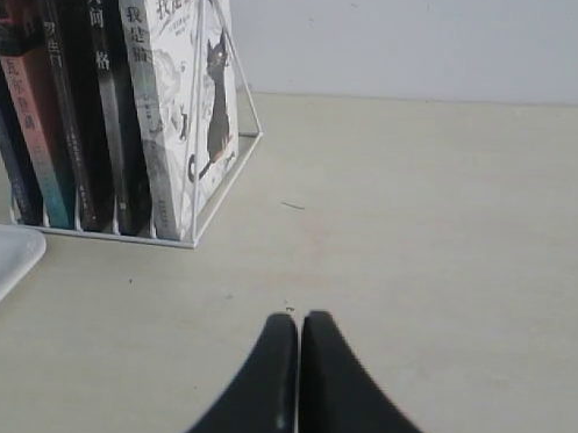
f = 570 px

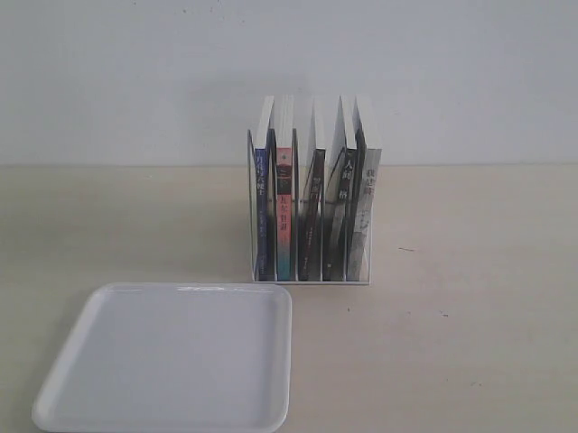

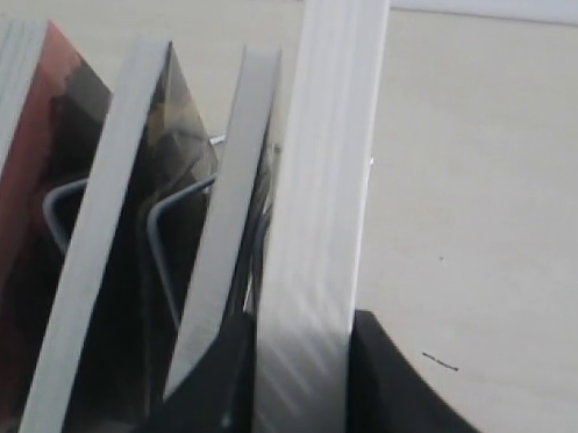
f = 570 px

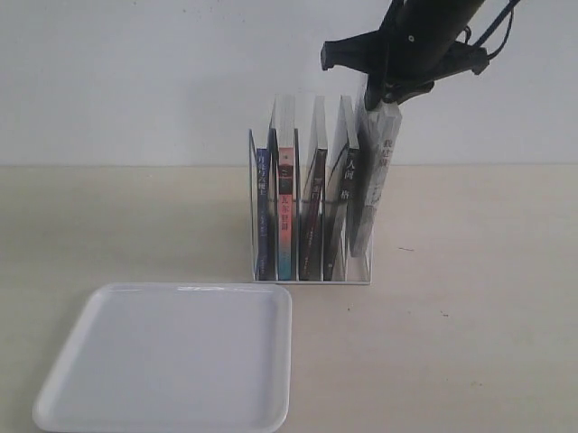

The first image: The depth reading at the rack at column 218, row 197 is 51 centimeters.
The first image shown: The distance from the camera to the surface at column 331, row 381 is 9 centimeters.
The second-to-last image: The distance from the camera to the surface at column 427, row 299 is 35 centimeters.
